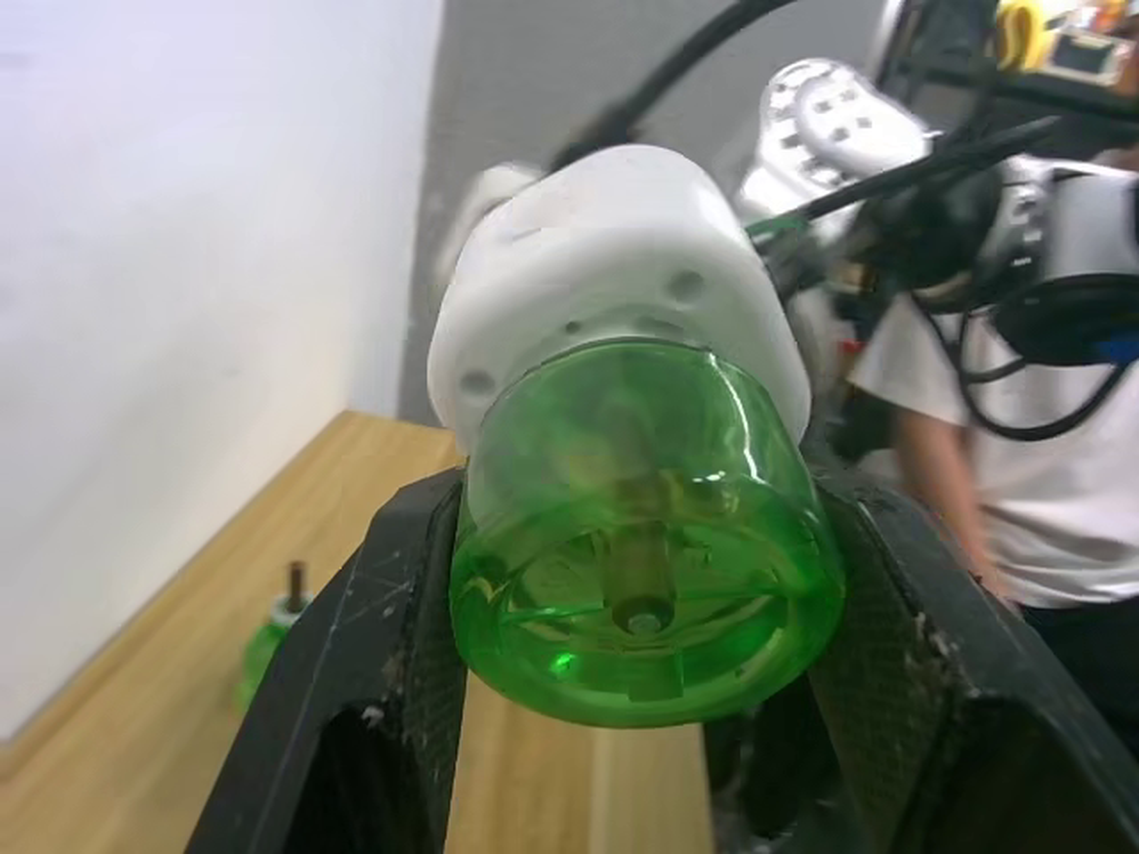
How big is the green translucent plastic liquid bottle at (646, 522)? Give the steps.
Real size ≈ 4.5 cm
Opposite edges: (646, 340), (646, 725)
Apparent size = 725 - 340 = 385 px
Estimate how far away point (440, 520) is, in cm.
8.1
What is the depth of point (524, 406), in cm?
8.3
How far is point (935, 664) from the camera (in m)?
0.060
